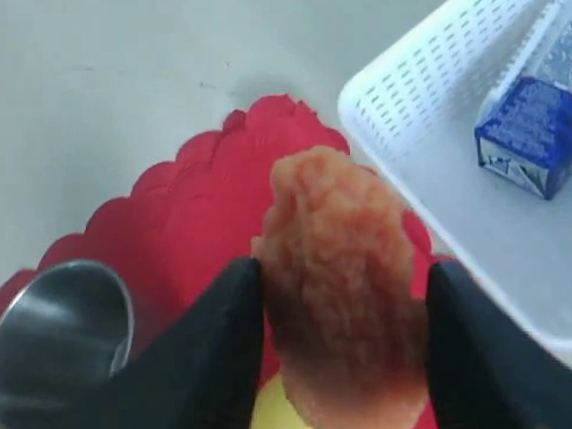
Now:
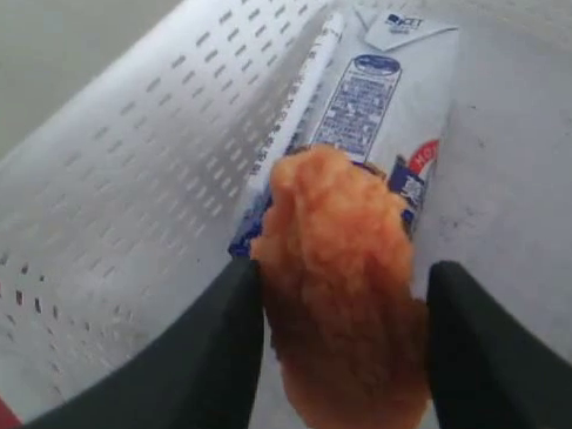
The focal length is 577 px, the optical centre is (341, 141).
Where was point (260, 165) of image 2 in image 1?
[500, 83]
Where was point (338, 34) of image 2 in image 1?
[562, 4]
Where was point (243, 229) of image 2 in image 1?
[486, 119]
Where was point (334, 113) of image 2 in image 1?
[551, 56]
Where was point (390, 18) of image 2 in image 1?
out of view
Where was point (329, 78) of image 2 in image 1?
[551, 33]
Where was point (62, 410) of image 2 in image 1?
on the gripper
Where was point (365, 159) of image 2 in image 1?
[569, 88]
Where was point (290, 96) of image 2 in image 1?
[524, 42]
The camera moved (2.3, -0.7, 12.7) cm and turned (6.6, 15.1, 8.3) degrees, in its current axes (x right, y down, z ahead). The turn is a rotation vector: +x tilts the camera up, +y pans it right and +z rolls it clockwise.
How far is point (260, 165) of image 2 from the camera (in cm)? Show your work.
Match in image 1: (500, 83)
Lens distortion: small
Without the rotation = (500, 83) rotated by (-6.6, -15.1, -8.3) degrees = (339, 140)
Parallax in x = 339 − 260 = 79 px
Pixels from centre = 339 − 341 = -2 px
Depth = (focal length × move right − pixels from centre × move ahead) ÷ parallax = (577 × 2.3 − (-2) × 12.7) ÷ 79 = (1327.1 − (-25.4)) ÷ 79 = 1352.5 ÷ 79 = 17.1 cm
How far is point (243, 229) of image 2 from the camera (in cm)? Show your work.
Match in image 1: (486, 119)
Lens distortion: small
Without the rotation = (486, 119) rotated by (-6.6, -15.1, -8.3) degrees = (332, 176)
Parallax in x = 332 − 243 = 89 px
Pixels from centre = 332 − 341 = -9 px
Depth = (focal length × move right − pixels from centre × move ahead) ÷ parallax = (577 × 2.3 − (-9) × 12.7) ÷ 89 = (1327.1 − (-114.3)) ÷ 89 = 1441.4 ÷ 89 = 16.2 cm
